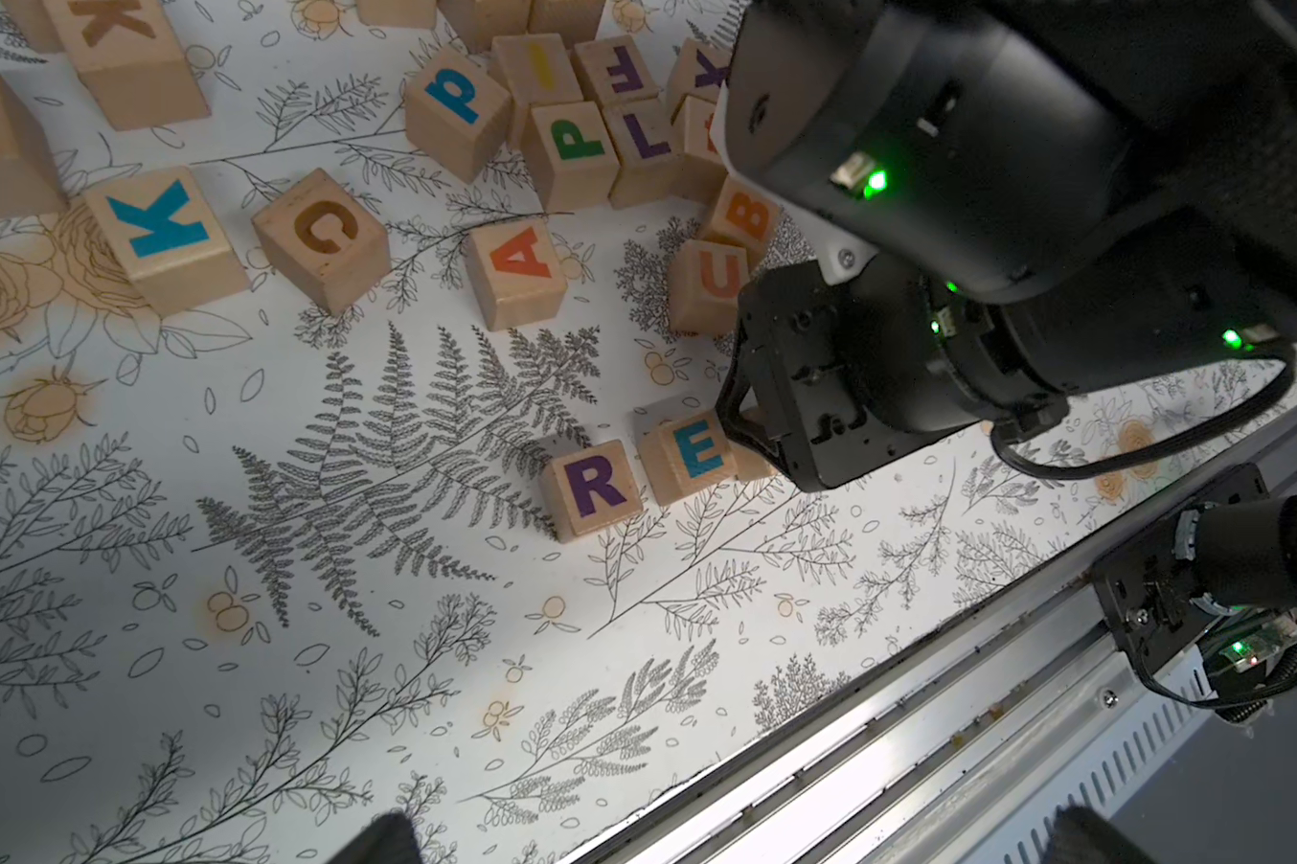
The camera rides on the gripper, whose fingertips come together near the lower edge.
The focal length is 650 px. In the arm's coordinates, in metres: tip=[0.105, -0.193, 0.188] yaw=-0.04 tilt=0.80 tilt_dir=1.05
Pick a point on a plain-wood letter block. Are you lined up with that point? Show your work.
Plain-wood letter block: at (324, 241)
Where the gripper would land if it went straight down: (530, 705)
Offset right in the picture ≈ -0.084 m
Offset up in the picture ≈ 0.150 m
Picture right, in the arm's axes = (cos(yaw), sin(yaw)) = (cos(-0.04), sin(-0.04)) = (0.999, -0.040)
Picture up, in the arm's axes = (-sin(yaw), cos(yaw)) = (0.040, 0.999)
Move = offset right × picture right + offset up × picture up = -0.084 × (0.999, -0.040) + 0.150 × (0.040, 0.999) = (-0.078, 0.153) m
Goal = tip + move = (0.105, -0.193) + (-0.078, 0.153) = (0.027, -0.040) m
Distance to move = √((-0.078)² + 0.153²) = 0.172 m
Lined up (within 0.02 m)? 0.172 ≥ 0.02, so no
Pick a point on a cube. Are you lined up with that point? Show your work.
Cube: at (151, 214)
Where the gripper would land if it went straight down: (530, 705)
Offset right in the picture ≈ -0.130 m
Offset up in the picture ≈ 0.147 m
Picture right, in the arm's axes = (cos(yaw), sin(yaw)) = (cos(-0.04), sin(-0.04)) = (0.999, -0.040)
Picture up, in the arm's axes = (-sin(yaw), cos(yaw)) = (0.040, 0.999)
Move = offset right × picture right + offset up × picture up = -0.130 × (0.999, -0.040) + 0.147 × (0.040, 0.999) = (-0.124, 0.152) m
Goal = tip + move = (0.105, -0.193) + (-0.124, 0.152) = (-0.019, -0.041) m
Distance to move = √((-0.124)² + 0.152²) = 0.196 m
Lined up (within 0.02 m)? 0.196 ≥ 0.02, so no
